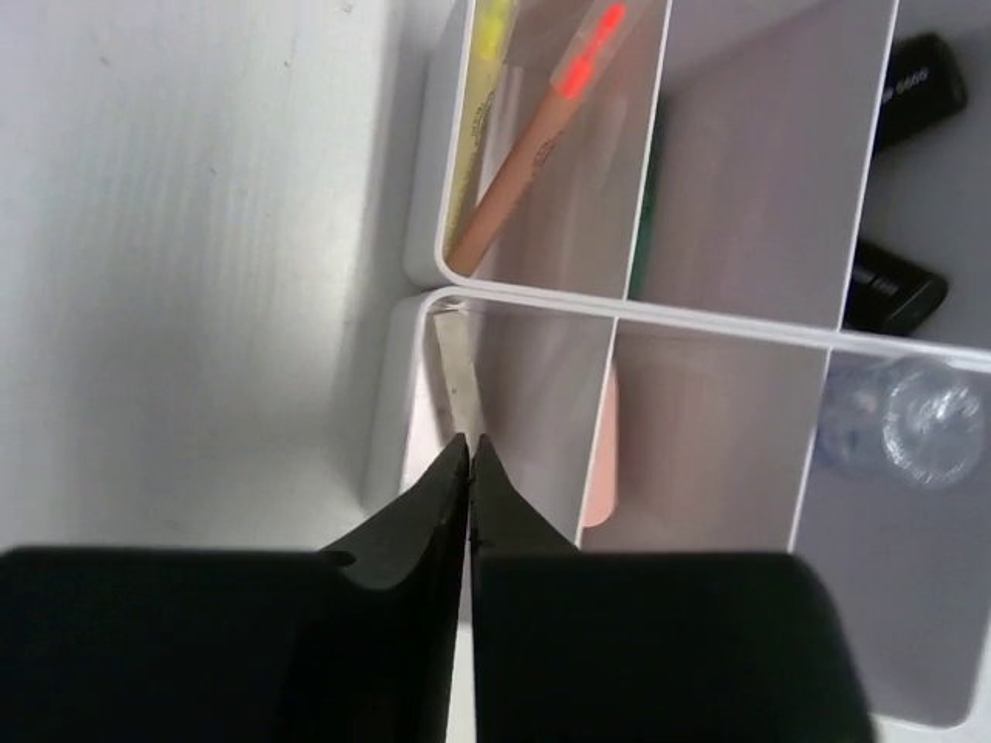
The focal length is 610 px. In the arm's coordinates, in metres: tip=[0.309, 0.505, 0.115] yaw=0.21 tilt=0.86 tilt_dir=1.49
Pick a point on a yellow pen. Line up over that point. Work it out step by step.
Yellow pen: at (490, 45)
Going straight down, the gripper lands at: (403, 404)
Gap right in the picture ≈ 0.012 m
Gap up in the picture ≈ 0.109 m
Picture right, in the arm's axes = (cos(yaw), sin(yaw)) = (cos(0.21), sin(0.21)) = (0.978, 0.208)
Picture up, in the arm's axes = (-sin(yaw), cos(yaw)) = (-0.208, 0.978)
Move = gap right × picture right + gap up × picture up = 0.012 × (0.978, 0.208) + 0.109 × (-0.208, 0.978) = (-0.011, 0.109) m
Goal = tip + move = (0.309, 0.505) + (-0.011, 0.109) = (0.298, 0.614) m
Distance to move = √((-0.011)² + 0.109²) = 0.110 m
Lined up to begin with (within 0.02 m)? 0.110 ≥ 0.02, so no
